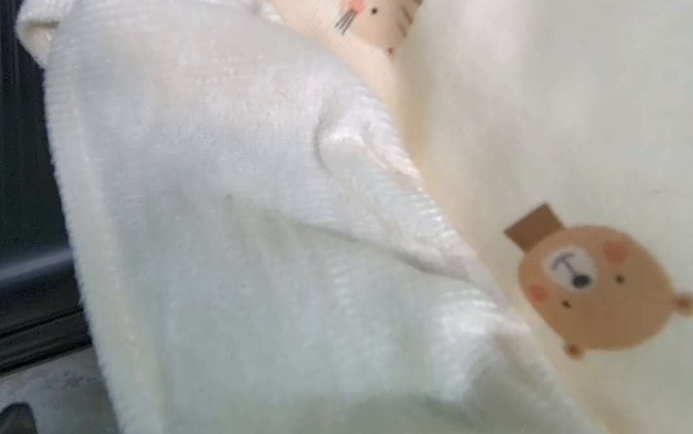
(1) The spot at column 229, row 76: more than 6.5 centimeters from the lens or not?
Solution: yep
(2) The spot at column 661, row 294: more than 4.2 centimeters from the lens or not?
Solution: yep
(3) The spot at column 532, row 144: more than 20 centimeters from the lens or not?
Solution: nope
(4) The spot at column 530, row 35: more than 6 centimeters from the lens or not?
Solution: yep
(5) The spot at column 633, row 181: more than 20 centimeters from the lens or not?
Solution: nope
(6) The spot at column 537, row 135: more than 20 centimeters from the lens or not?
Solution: nope
